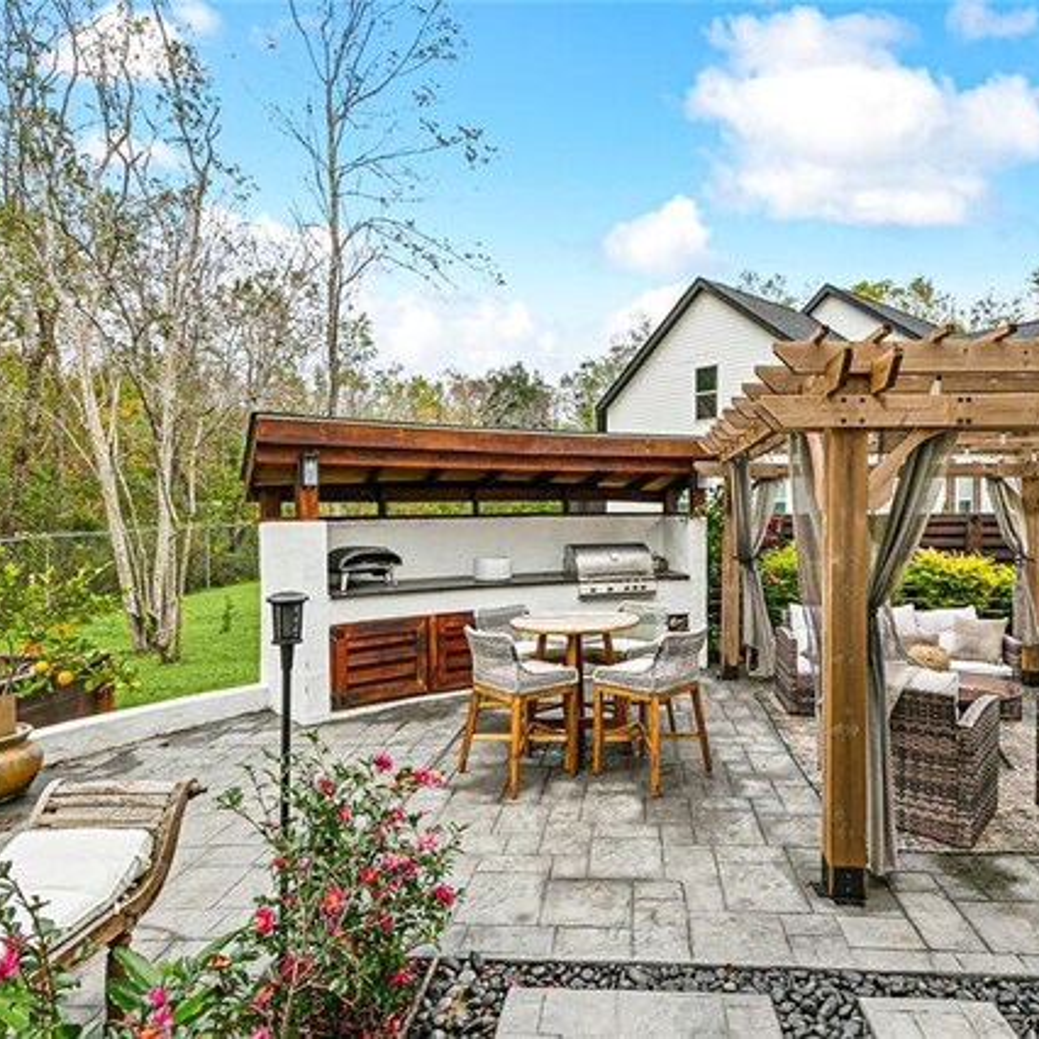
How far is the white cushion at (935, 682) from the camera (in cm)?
361.9
